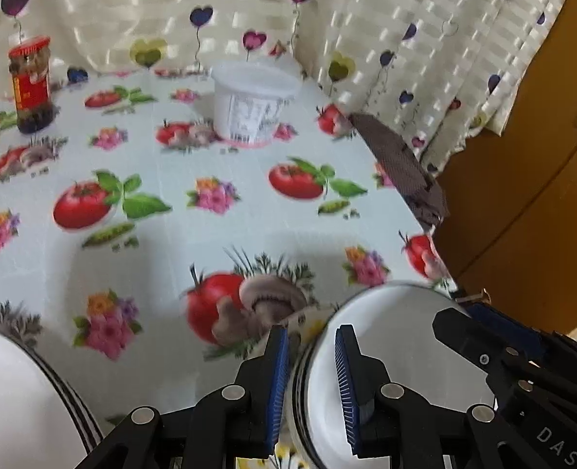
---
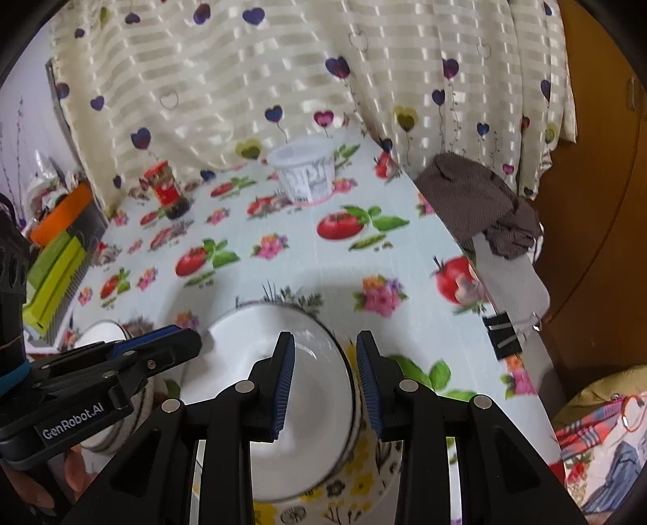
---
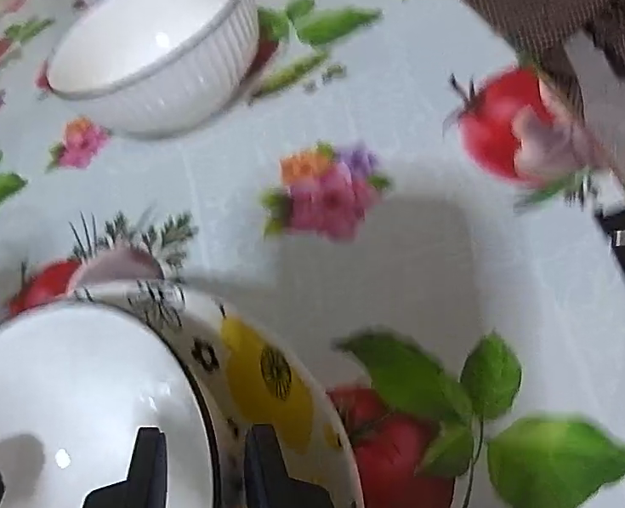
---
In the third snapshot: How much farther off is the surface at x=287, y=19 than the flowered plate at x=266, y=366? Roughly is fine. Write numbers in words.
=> seventeen centimetres
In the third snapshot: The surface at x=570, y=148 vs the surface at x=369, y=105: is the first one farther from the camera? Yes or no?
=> no
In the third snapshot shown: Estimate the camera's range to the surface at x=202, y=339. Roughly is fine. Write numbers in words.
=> fifteen centimetres
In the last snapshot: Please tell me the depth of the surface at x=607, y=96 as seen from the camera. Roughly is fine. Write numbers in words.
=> forty-six centimetres
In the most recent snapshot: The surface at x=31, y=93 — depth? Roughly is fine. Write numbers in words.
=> thirty-seven centimetres
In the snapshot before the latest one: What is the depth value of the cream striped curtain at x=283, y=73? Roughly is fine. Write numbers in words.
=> forty-three centimetres
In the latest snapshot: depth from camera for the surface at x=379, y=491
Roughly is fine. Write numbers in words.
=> sixteen centimetres
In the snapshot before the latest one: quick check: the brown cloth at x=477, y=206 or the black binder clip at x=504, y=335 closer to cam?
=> the black binder clip
